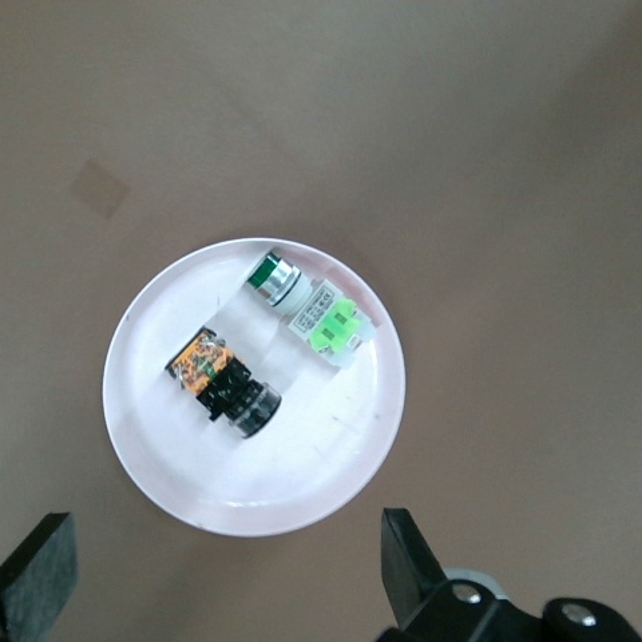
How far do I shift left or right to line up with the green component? 0.037 m to the right
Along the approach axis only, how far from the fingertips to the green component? around 0.143 m
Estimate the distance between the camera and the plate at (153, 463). around 0.323 m
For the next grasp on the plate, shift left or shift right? left
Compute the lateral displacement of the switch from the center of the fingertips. 0.016 m to the left
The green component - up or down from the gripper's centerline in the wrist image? up
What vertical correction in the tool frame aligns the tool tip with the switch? 0.019 m up
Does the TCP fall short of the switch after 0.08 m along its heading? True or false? true
